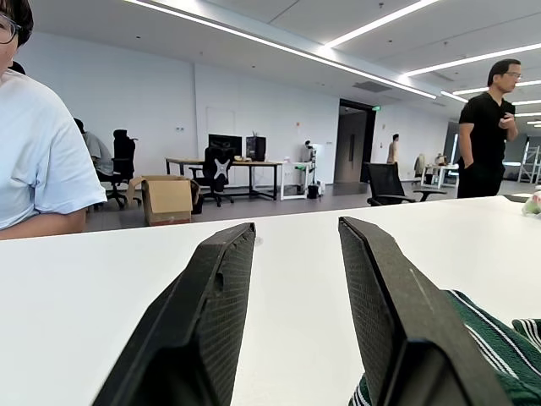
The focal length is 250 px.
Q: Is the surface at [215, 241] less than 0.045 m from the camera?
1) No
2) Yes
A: 1
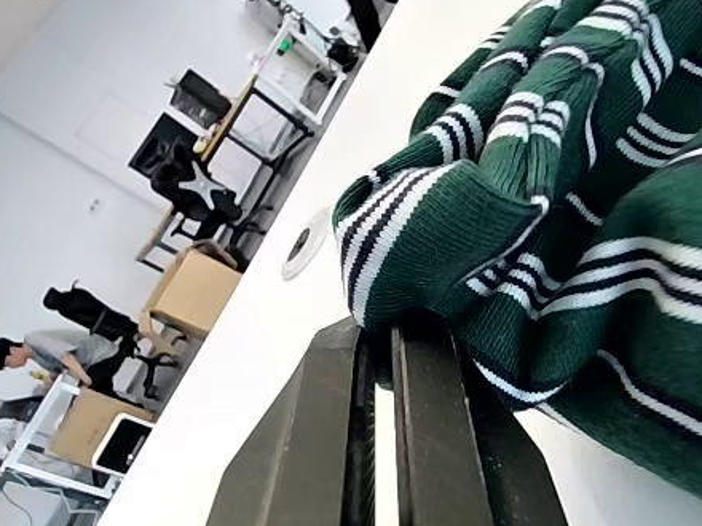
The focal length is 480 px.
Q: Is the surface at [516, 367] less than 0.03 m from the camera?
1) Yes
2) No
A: 2
